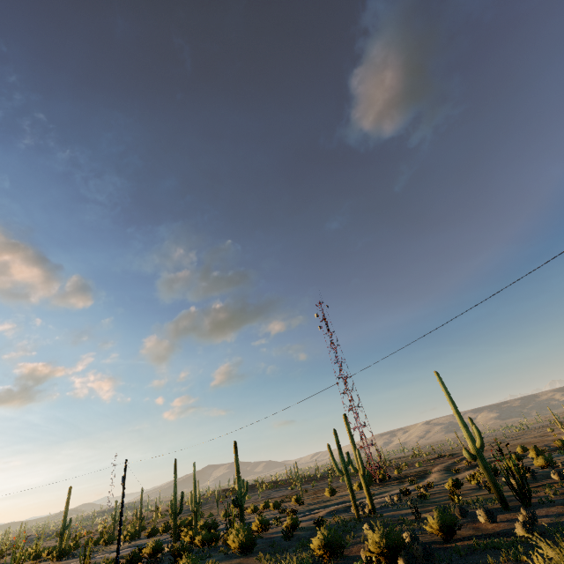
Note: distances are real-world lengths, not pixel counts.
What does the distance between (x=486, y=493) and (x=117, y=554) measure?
118 ft

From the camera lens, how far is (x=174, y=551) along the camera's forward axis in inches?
1046

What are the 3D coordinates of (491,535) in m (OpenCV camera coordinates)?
(12.30, 14.89, 16.58)

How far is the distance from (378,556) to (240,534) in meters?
14.1

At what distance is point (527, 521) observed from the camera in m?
15.2

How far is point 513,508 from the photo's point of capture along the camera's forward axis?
21.5 m

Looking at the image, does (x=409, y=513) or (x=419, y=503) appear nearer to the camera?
(x=409, y=513)

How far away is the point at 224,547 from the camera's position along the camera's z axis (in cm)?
2839

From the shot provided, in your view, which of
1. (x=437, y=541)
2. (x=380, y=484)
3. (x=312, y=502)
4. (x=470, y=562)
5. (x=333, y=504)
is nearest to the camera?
(x=470, y=562)

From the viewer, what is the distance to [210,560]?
22766 mm

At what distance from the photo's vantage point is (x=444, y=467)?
3019 inches

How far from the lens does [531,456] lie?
180 ft

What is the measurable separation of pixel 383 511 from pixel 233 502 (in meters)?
16.4

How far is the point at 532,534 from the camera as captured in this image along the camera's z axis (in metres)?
14.9

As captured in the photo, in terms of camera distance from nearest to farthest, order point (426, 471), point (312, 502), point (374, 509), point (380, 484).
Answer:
point (374, 509) < point (312, 502) < point (380, 484) < point (426, 471)

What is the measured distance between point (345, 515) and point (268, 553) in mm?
14001

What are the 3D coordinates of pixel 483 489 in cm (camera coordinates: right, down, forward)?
(2267, 2337, 3175)

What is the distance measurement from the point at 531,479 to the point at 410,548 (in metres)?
27.8

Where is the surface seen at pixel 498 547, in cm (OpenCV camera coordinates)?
(1060, 1302, 1382)

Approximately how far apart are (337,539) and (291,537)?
1119cm

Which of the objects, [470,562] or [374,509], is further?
[374,509]

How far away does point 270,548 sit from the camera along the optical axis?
24172 millimetres
